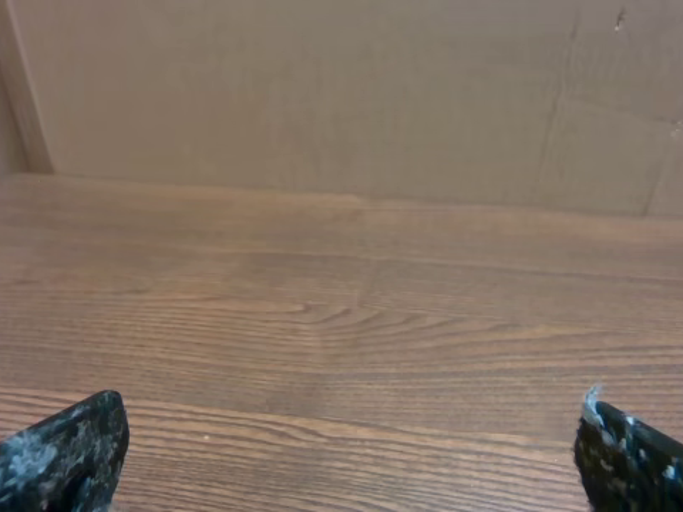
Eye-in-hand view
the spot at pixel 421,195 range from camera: 62 centimeters.
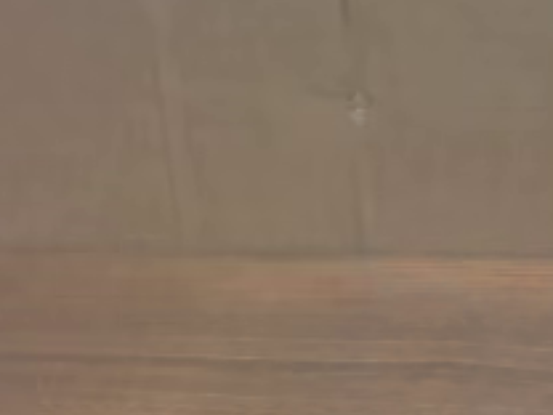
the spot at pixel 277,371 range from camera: 52 centimeters.
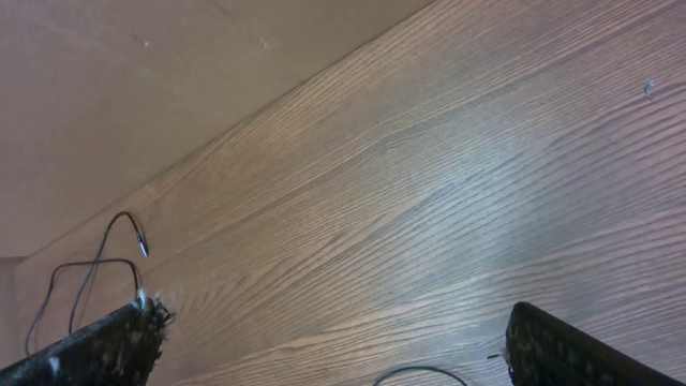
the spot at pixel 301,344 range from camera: 52 centimeters.
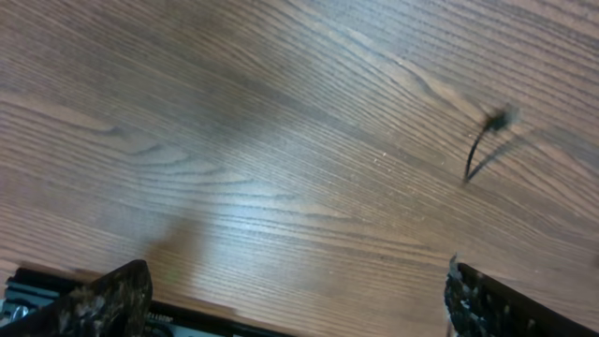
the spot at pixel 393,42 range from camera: 26 centimeters.
